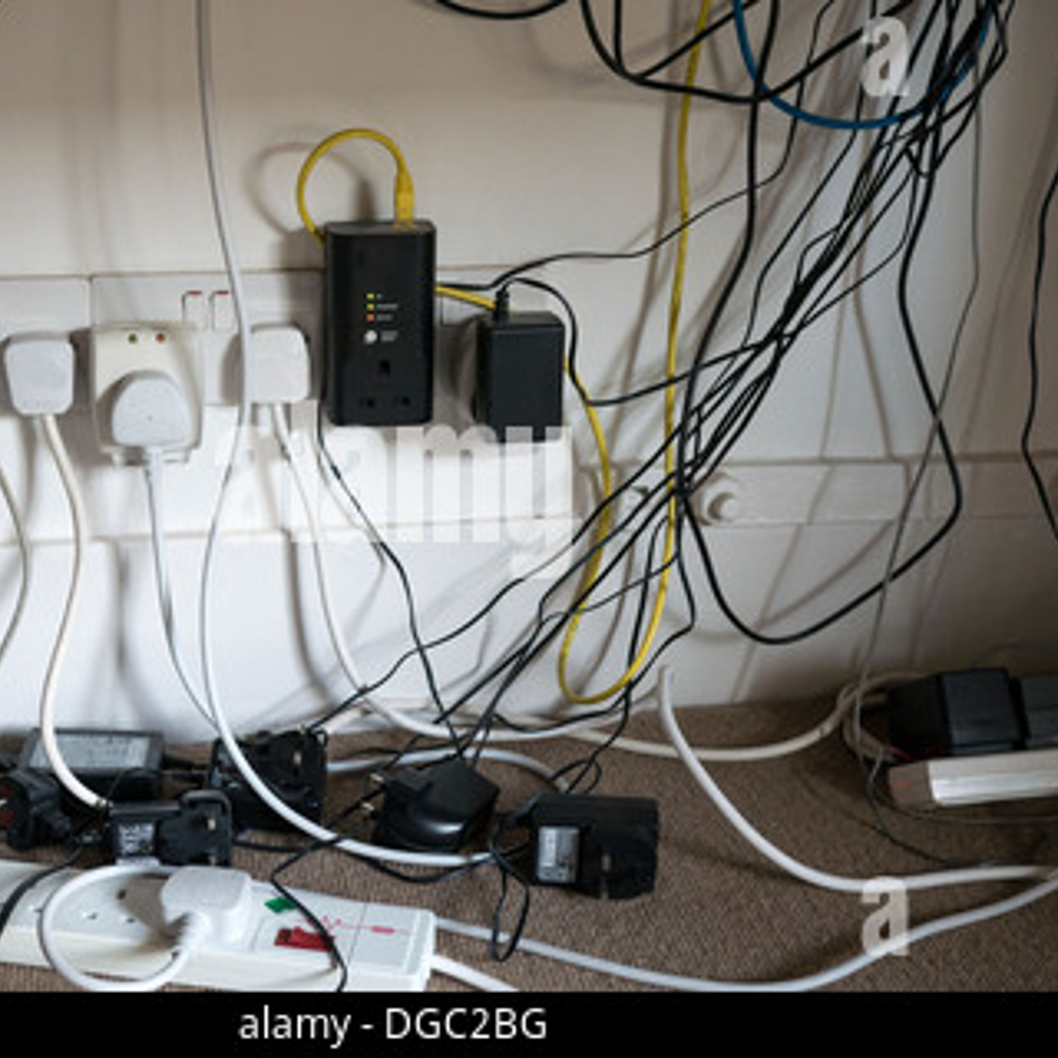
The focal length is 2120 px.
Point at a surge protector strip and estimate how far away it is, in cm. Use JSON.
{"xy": [81, 924], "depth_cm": 123.1}
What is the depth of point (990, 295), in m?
1.400
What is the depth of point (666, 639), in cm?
147.0
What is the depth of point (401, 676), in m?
1.455
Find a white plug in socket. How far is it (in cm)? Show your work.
Location: (147, 391)
Opposite edges: (140, 325), (153, 451)
Size in pixels = √((153 − 140)² + (451 − 325)²) = 127 px
Actual size ≈ 7.8 cm
Distance from the camera = focal length × actual size ÷ size in pixels = 2120 × 7.8 ÷ 127 = 130.2 cm
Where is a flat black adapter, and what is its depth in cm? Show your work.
Location: (378, 322)
Opposite edges: (378, 424), (381, 223)
Size in pixels = √((381 − 378)² + (424 − 223)²) = 201 px
Actual size ≈ 12.5 cm
Distance from the camera = focal length × actual size ÷ size in pixels = 2120 × 12.5 ÷ 201 = 131.8 cm
